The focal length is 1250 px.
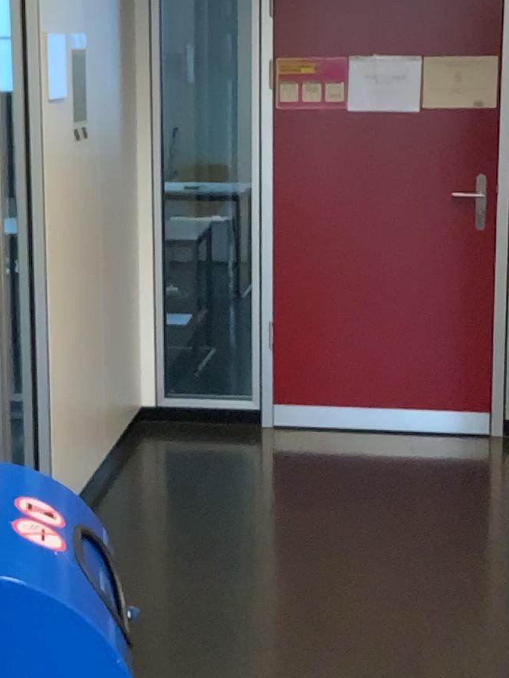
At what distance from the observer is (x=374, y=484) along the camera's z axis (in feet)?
16.0

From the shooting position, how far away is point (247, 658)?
3418 mm

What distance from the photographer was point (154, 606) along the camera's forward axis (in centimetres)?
370

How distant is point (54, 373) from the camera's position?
4.04 meters

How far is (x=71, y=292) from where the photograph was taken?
4.21m

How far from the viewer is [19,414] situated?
3849 mm

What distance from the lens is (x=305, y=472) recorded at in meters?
5.03

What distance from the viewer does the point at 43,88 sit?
3790mm

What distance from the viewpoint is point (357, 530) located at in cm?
438
